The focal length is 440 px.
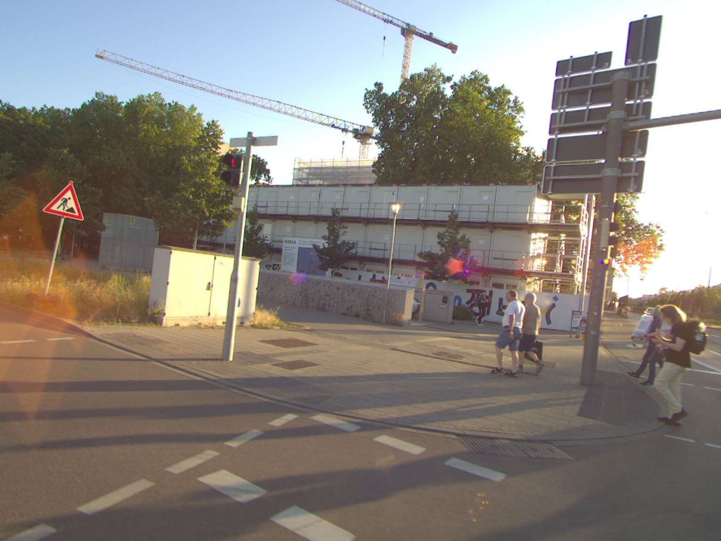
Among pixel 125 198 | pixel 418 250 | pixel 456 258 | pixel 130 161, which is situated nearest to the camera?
pixel 456 258

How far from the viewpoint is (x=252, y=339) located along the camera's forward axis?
10.3m

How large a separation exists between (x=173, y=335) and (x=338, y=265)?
2239 centimetres

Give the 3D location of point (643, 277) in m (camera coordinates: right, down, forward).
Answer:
(30.37, 0.74, 47.74)

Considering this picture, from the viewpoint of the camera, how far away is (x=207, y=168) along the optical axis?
1423 cm

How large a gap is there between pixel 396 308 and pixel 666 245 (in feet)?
139

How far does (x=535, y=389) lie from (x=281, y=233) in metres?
33.4

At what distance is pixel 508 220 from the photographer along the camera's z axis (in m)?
28.8

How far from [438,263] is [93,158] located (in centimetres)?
5962

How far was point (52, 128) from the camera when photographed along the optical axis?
71113 millimetres

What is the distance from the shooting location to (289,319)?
16.1 metres

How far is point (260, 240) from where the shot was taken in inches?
1454

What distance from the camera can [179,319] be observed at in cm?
1004

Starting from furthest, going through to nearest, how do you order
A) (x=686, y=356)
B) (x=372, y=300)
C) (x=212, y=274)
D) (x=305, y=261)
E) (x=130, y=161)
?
(x=130, y=161)
(x=305, y=261)
(x=372, y=300)
(x=212, y=274)
(x=686, y=356)

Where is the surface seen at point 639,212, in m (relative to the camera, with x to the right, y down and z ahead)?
(30.19, -6.00, 48.20)

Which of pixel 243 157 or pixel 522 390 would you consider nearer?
pixel 243 157

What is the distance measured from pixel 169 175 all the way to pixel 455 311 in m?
64.5

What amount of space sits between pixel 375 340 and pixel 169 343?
20.2 feet

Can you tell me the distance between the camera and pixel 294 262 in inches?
1424

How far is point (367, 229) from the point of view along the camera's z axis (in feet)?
114

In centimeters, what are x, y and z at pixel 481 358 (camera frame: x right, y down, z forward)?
(321, 224, 1174)

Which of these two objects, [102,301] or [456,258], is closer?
[102,301]

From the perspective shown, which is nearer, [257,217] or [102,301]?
[102,301]
